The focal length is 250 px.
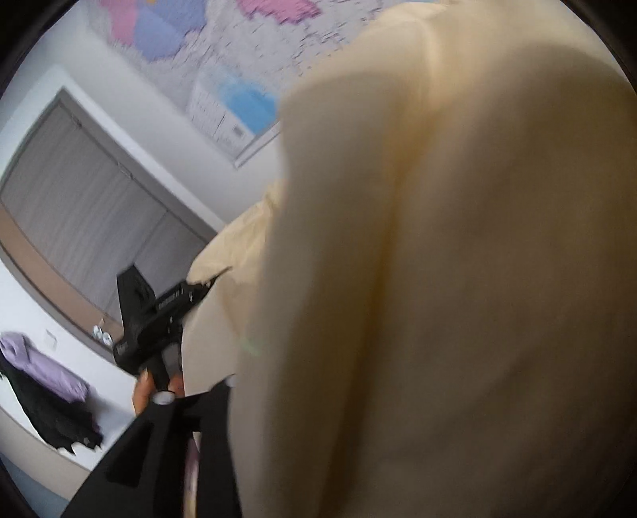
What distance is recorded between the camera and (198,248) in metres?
1.08

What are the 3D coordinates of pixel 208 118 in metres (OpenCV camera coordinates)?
(-0.231, -0.317, 0.390)

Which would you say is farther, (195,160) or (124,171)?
(124,171)

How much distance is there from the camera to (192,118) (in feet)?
1.36

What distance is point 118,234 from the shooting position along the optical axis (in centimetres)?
83.8

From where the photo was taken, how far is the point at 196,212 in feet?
3.44

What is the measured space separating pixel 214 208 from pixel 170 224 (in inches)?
9.19

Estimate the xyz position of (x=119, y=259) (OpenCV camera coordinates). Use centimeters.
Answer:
(-95.0, -6.4, 85.6)

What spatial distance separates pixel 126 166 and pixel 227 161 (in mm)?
762

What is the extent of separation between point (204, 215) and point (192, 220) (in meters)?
0.06

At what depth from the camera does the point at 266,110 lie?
300 millimetres

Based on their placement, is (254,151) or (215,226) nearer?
(254,151)

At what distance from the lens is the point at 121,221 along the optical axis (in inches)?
33.02

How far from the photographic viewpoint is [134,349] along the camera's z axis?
0.608ft

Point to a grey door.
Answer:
(80, 223)

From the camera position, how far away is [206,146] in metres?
0.52

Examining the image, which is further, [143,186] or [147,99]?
[143,186]

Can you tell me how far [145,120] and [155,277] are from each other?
720 mm
